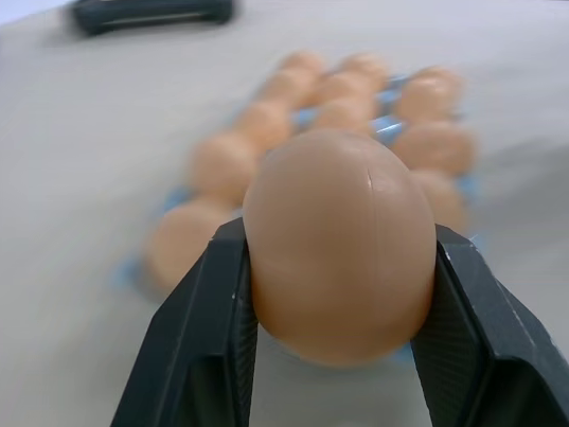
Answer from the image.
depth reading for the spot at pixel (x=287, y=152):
80 mm.
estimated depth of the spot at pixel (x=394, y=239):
70 mm.
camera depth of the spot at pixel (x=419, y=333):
82 mm.
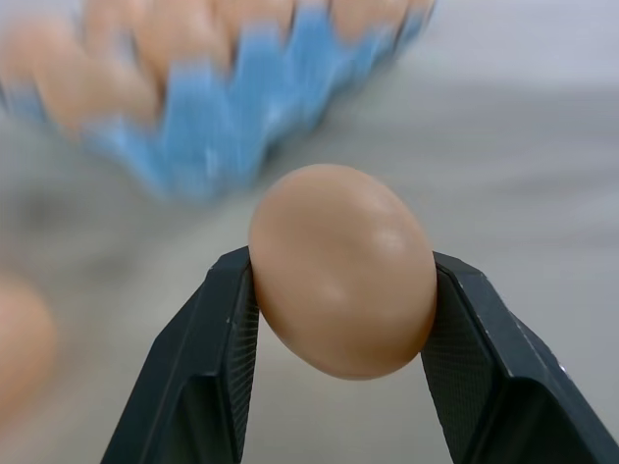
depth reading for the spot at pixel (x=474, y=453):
65 mm.
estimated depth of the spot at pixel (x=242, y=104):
174 mm.
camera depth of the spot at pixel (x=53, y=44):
161 mm.
